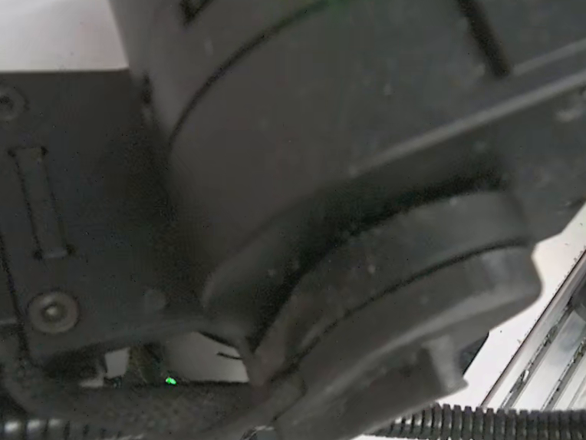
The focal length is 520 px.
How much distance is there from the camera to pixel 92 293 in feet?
0.33

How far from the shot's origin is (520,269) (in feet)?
0.24

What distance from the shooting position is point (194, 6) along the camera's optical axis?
3.04 inches

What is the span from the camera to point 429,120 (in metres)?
0.06

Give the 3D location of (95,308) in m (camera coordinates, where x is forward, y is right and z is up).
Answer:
(0.099, -0.035, -0.016)

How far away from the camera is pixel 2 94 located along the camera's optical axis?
113mm

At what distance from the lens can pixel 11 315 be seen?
9.8cm

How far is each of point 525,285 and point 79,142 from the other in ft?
0.28

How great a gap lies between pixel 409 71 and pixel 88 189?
2.72 inches

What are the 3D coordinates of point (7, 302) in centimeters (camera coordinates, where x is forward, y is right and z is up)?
(9.9, -4.9, -1.5)

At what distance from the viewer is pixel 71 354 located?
0.10 meters

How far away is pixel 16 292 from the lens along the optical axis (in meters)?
0.10

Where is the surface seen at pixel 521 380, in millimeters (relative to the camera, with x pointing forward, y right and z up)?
(388, 188, -123)

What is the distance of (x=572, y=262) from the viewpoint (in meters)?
0.45
